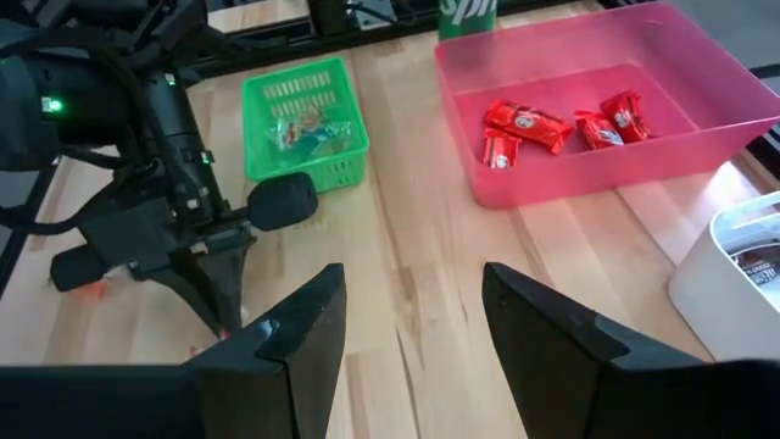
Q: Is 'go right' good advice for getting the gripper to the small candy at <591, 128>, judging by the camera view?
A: Yes
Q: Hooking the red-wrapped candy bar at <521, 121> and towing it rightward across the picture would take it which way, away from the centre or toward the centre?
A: Away from the centre
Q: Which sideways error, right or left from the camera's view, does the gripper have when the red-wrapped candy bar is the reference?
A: Left
